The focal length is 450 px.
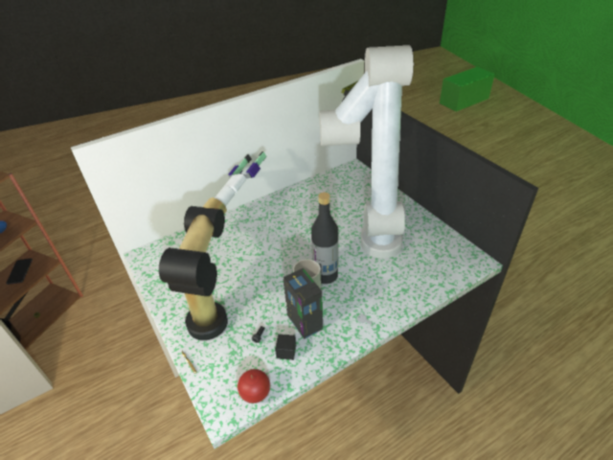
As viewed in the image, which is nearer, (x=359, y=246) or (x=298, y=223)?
(x=359, y=246)

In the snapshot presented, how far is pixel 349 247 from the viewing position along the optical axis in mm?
1439

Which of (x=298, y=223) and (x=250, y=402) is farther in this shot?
(x=298, y=223)

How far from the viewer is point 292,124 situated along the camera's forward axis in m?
1.550

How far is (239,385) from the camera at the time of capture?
103.3 cm

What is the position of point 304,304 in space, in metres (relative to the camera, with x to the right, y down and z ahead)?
(-0.006, 0.182, 1.095)

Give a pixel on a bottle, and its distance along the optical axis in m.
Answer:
(325, 241), 1.212 m

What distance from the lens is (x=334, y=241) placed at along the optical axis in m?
1.226

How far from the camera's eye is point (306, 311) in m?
1.121

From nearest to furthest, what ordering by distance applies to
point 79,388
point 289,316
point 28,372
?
point 289,316
point 28,372
point 79,388

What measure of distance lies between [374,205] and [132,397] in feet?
4.462

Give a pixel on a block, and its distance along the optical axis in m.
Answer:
(285, 347), 1.120 m

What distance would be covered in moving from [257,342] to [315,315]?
6.85 inches

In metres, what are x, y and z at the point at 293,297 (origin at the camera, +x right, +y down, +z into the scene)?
(-0.033, 0.170, 1.125)

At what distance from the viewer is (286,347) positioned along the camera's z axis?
1.120 metres

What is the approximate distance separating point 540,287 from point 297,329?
160.6 centimetres

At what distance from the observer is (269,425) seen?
1.796 meters

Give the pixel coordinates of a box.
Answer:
(304, 303)

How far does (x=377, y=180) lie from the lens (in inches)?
50.55

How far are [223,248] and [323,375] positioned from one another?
55.7 cm
